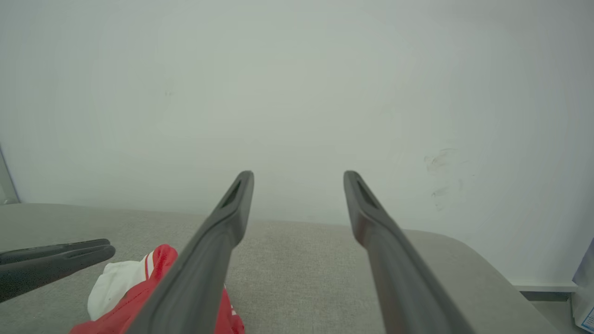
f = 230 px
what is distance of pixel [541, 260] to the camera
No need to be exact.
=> Estimated at 67 centimetres.
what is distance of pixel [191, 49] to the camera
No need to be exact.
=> Estimated at 57 centimetres.
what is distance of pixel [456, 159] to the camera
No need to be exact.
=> Estimated at 60 centimetres.
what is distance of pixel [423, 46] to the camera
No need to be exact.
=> Estimated at 53 centimetres.
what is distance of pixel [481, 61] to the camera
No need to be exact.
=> Estimated at 53 centimetres.
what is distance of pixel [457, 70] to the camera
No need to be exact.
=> Estimated at 54 centimetres.
